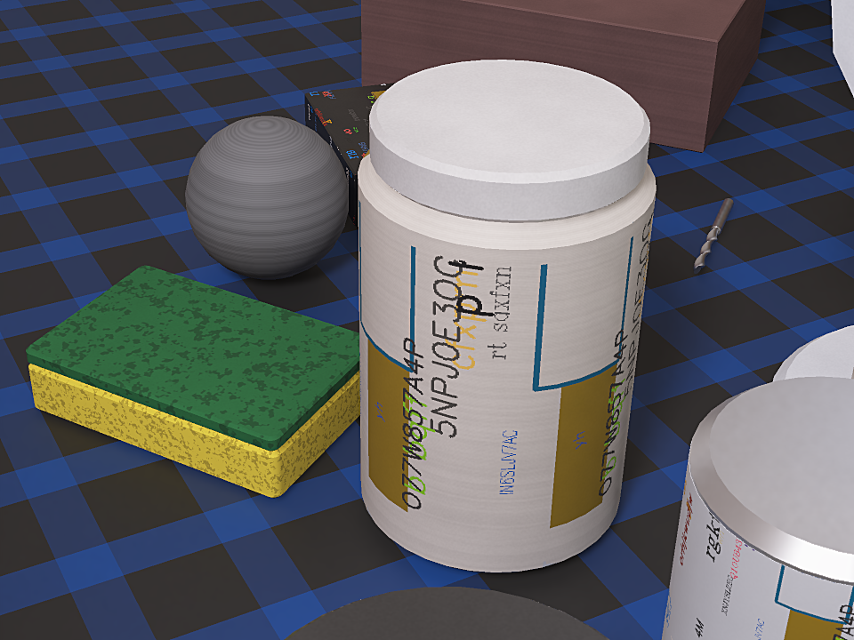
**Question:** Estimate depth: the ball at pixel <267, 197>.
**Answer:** 55.5 cm

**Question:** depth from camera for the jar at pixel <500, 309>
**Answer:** 39.2 cm

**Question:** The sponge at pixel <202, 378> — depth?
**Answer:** 49.2 cm

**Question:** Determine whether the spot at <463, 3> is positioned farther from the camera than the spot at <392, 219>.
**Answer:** yep

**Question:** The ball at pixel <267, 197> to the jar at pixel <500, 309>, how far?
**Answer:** 18.8 cm

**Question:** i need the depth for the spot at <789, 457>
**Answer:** 32.7 cm

